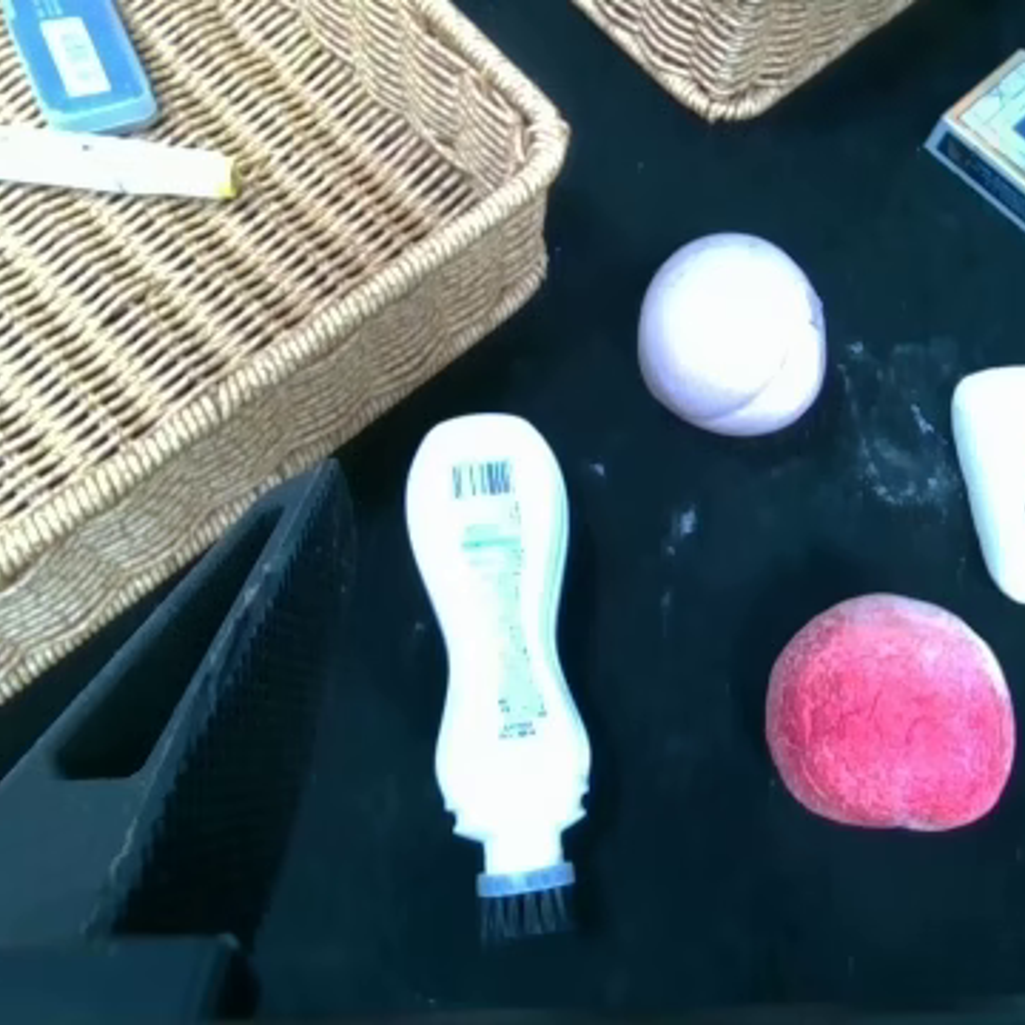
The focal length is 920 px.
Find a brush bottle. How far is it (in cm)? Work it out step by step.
Location: (499, 656)
Endpoints: (474, 414), (532, 891)
Apparent size = √((532 − 474)² + (891 − 414)²) = 481 px
Actual size ≈ 13.7 cm
Depth = focal length × actual size ÷ apparent size = 920 × 13.7 ÷ 481 = 26.2 cm
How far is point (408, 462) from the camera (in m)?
0.31
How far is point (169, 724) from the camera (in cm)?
7.8
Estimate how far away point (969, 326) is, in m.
0.36
